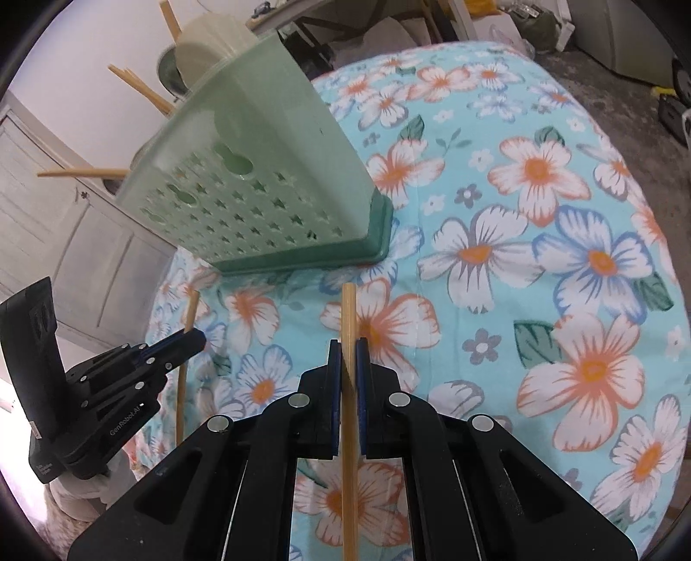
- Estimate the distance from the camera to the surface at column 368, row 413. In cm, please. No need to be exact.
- Somewhere near 7 cm.
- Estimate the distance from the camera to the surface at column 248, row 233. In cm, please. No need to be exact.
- Somewhere near 16 cm.
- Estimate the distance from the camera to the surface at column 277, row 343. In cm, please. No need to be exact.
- Somewhere near 17 cm.
